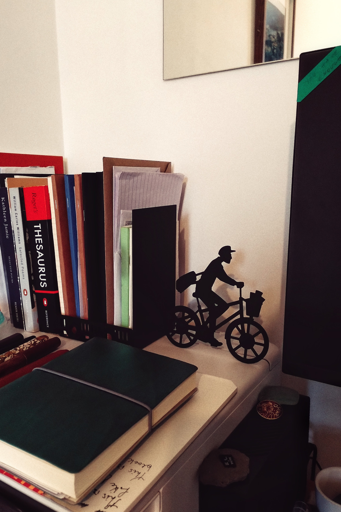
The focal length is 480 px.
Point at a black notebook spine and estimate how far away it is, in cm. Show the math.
Pixel: (94, 244)
Edge pixels: (92, 172), (97, 321)
Apparent size = √((97 − 92)² + (321 − 172)²) = 149 px
Real size ≈ 19.7 cm
Depth = focal length × real size ÷ apparent size = 480 × 19.7 ÷ 149 = 63.5 cm
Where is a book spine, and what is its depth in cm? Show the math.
Pixel: (42, 257)
Edge pixels: (35, 186), (50, 332)
Apparent size = √((50 − 35)² + (332 − 186)²) = 147 px
Real size ≈ 20.4 cm
Depth = focal length × real size ÷ apparent size = 480 × 20.4 ÷ 147 = 66.6 cm
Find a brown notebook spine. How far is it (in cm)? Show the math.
Pixel: (81, 240)
Edge pixels: (78, 174), (86, 319)
Apparent size = √((86 − 78)² + (319 − 174)²) = 145 px
Real size ≈ 19.3 cm
Depth = focal length × real size ÷ apparent size = 480 × 19.3 ÷ 145 = 63.9 cm
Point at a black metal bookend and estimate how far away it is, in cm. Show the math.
Pixel: (207, 318)
Edge pixels: (184, 275), (260, 360)
Apparent size = √((260 − 184)² + (360 − 275)²) = 114 px
Real size ≈ 14.7 cm
Depth = focal length × real size ÷ apparent size = 480 × 14.7 ÷ 114 = 61.9 cm
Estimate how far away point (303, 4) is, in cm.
57.0
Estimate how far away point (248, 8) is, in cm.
61.0
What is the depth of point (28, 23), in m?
0.757
